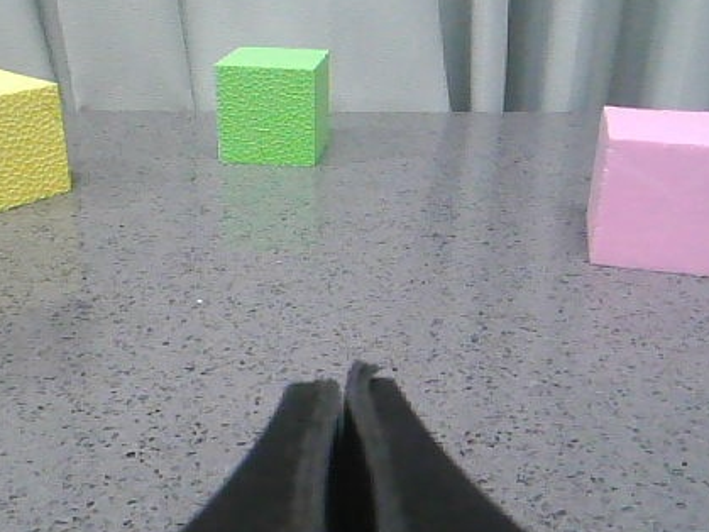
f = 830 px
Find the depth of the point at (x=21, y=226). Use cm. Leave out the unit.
40.8
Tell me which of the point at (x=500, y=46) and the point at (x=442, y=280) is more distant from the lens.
point at (x=500, y=46)
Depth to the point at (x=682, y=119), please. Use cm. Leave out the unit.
38.5
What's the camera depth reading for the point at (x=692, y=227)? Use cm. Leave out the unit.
36.2
